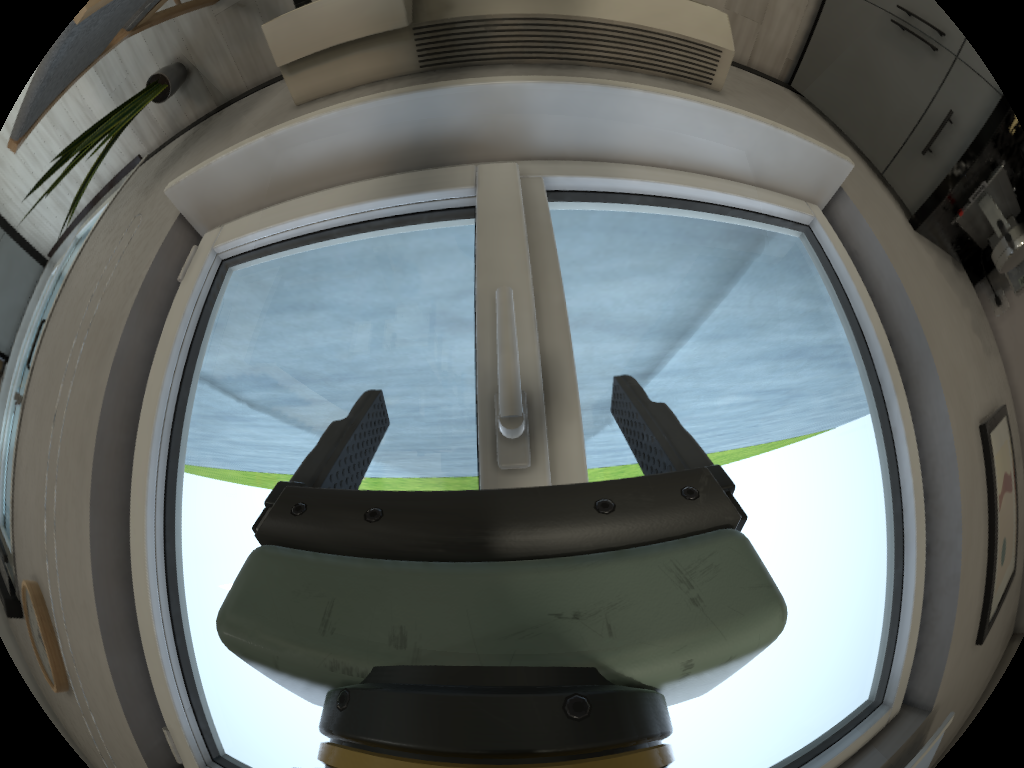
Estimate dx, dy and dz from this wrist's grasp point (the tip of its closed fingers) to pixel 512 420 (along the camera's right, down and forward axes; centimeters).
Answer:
(0.7, 2.0, 9.7)

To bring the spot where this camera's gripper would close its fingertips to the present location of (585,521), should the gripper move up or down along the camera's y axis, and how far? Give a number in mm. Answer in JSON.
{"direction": "down", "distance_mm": 20}

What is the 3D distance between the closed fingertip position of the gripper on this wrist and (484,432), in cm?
14.5

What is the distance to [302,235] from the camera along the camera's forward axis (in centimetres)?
45.3

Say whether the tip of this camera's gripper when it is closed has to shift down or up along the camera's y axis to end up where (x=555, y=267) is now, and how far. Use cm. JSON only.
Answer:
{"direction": "up", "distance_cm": 14.7}

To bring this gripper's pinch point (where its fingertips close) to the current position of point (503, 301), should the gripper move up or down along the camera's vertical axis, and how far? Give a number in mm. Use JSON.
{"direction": "up", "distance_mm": 80}

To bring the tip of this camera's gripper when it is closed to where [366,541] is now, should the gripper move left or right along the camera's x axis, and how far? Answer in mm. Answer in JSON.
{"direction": "left", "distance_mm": 23}

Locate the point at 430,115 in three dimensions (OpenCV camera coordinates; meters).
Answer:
(-0.118, -0.390, 0.384)

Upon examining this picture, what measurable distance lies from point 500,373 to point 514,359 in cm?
1.6

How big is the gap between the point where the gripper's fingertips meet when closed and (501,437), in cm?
13.4

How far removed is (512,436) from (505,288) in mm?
130

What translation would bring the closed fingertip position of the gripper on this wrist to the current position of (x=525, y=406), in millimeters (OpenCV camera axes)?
(19, 12, 139)

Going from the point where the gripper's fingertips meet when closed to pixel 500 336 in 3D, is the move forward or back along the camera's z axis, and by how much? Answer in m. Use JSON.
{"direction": "forward", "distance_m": 0.119}

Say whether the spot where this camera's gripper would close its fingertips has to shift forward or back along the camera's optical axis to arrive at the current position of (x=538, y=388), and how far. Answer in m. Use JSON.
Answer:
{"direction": "forward", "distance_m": 0.154}

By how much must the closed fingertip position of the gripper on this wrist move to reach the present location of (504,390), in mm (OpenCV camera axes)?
(1, -3, 100)

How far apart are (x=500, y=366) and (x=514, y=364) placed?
11mm

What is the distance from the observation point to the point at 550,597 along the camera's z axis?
49 mm

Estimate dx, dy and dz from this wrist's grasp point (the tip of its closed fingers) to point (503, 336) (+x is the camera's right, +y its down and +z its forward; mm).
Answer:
(0, -47, 117)

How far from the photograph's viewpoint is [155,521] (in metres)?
0.276

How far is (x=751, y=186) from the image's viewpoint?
477 millimetres
